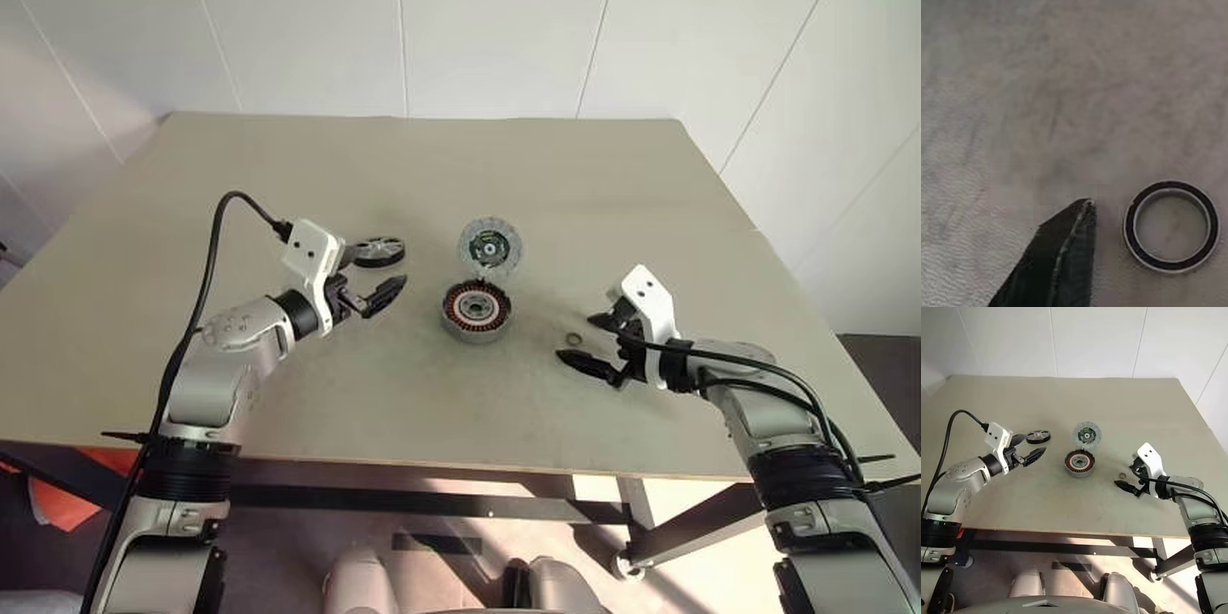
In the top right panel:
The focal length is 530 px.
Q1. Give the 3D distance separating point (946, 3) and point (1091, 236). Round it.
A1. 8 cm

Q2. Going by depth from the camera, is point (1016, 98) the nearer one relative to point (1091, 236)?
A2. No

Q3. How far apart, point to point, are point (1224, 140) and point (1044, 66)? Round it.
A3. 5 cm

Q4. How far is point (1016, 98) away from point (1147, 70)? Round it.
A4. 3 cm

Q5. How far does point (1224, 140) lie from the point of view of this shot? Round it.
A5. 12 cm

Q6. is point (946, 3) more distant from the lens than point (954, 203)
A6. Yes

